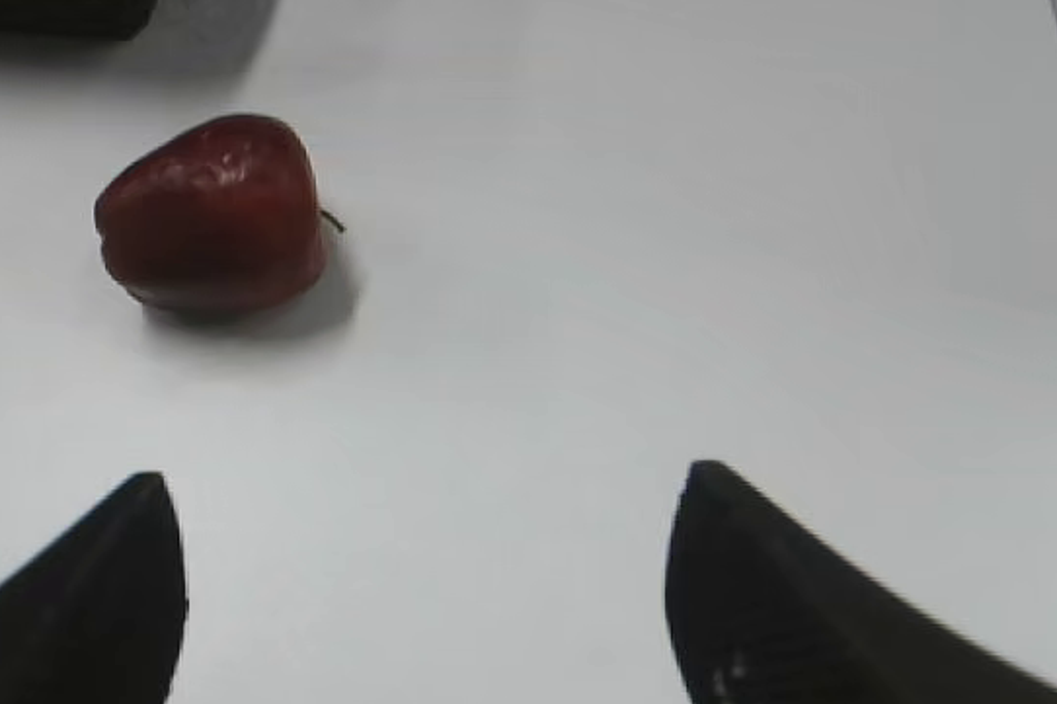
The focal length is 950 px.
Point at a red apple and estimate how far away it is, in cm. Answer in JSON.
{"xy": [211, 223], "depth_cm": 31.6}
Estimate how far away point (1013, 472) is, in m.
0.353
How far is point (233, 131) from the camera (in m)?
0.325
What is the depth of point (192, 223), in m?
0.316
